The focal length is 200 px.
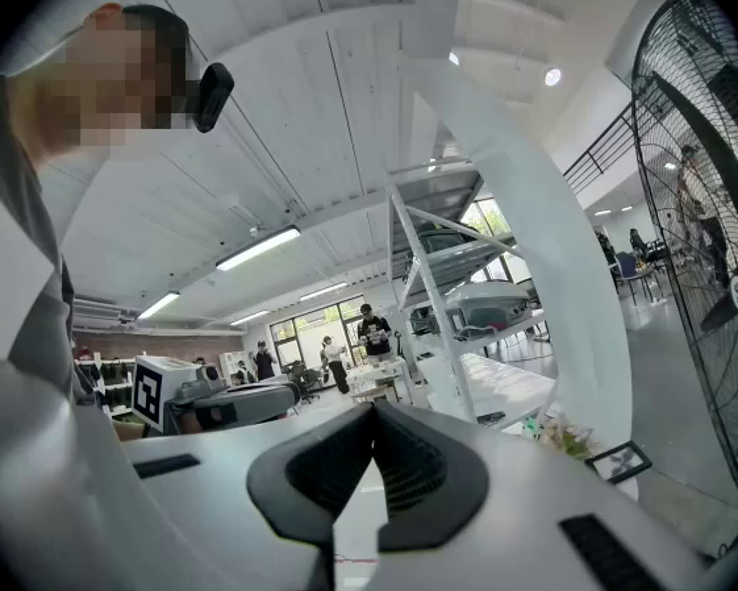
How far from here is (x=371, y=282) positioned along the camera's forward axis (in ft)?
14.297

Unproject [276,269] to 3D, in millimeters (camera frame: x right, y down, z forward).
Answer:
(-1728, -500, 3550)

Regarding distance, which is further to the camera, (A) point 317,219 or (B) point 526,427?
(A) point 317,219

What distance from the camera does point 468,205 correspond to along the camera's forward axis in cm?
127.1

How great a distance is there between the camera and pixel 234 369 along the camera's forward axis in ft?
13.924

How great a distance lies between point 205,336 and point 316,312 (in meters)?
3.049

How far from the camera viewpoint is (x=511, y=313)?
0.758 m

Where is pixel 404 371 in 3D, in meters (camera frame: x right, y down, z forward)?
(0.470, 1.021, 2.511)

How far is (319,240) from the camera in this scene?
3.155m

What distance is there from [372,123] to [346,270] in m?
2.845

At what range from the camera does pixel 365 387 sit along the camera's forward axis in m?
2.388

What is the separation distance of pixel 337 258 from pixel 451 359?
3.520 metres

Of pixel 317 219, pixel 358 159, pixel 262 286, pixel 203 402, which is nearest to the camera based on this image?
pixel 203 402

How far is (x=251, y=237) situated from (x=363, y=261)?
2209mm

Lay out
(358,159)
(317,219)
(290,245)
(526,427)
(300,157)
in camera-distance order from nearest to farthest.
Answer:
(526,427) < (300,157) < (358,159) < (317,219) < (290,245)

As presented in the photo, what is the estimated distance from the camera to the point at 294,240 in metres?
2.920

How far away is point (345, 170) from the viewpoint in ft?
6.599

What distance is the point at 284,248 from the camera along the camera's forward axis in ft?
9.953

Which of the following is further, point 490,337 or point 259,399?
point 490,337

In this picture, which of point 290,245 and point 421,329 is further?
point 290,245

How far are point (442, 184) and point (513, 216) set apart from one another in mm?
491

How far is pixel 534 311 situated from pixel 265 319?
4.976 metres

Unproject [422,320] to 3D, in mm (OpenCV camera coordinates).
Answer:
(602, 278, 2153)
